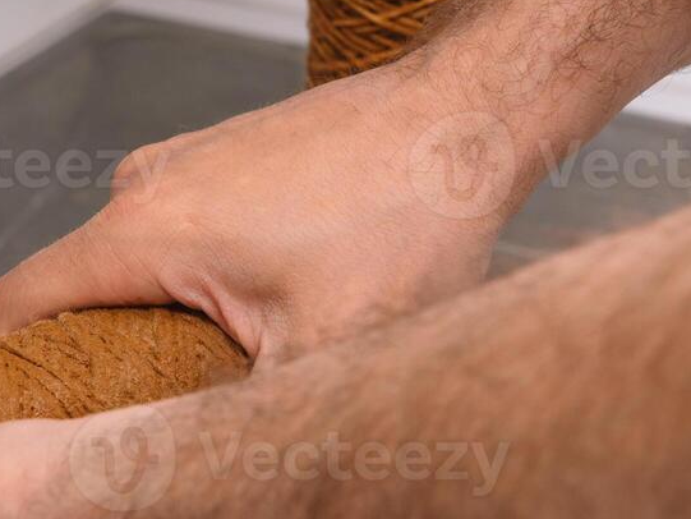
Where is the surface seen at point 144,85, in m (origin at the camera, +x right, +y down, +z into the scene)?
(-0.11, -0.09, 1.08)

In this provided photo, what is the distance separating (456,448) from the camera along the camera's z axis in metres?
0.41

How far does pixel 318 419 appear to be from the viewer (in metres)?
0.44

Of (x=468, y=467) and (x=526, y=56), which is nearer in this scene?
(x=468, y=467)

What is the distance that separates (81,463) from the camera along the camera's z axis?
0.48 meters

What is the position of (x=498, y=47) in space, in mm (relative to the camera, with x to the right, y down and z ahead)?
(49, -68, 652)

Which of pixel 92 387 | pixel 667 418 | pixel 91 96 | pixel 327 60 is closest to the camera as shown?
pixel 667 418

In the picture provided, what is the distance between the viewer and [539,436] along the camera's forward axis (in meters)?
0.40

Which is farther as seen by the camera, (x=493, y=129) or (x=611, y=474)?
(x=493, y=129)

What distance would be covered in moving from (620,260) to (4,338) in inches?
8.5

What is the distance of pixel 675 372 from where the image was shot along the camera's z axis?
1.26 feet

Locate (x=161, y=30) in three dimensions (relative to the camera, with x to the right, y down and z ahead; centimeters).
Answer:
(-10, -13, 110)

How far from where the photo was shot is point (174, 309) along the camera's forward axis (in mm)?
604

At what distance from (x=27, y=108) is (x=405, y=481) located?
25.3 inches

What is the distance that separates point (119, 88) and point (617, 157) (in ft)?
0.87

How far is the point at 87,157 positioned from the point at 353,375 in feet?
1.95

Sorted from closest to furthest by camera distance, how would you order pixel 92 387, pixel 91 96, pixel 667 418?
pixel 667 418
pixel 92 387
pixel 91 96

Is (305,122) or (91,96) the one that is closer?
(305,122)

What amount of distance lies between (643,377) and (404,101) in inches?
10.2

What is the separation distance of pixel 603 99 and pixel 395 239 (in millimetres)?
91

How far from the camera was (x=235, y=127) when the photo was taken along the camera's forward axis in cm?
63

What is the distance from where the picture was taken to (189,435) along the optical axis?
1.53ft

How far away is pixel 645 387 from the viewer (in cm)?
39
